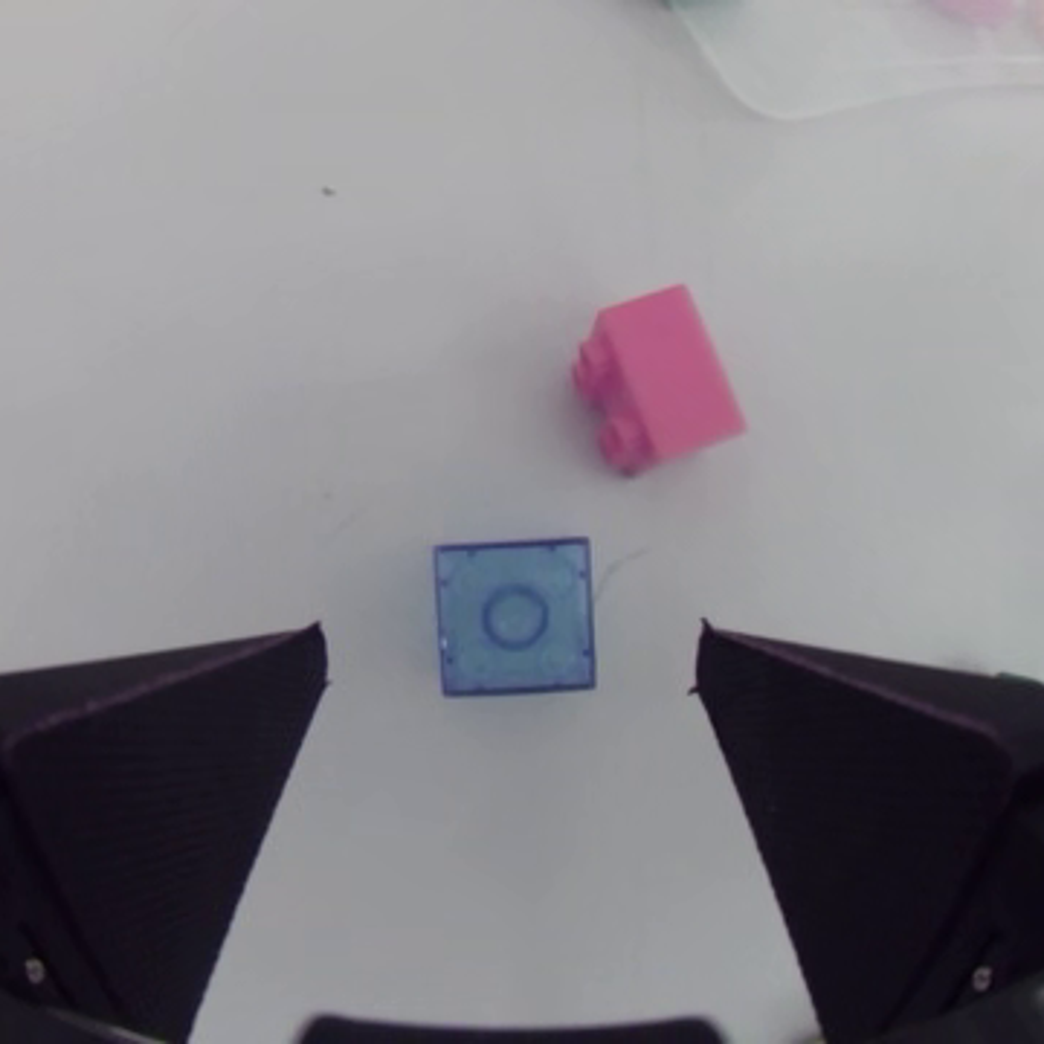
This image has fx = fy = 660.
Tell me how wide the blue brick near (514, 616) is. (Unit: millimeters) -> 31
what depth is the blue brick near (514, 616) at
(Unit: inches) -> 5.0
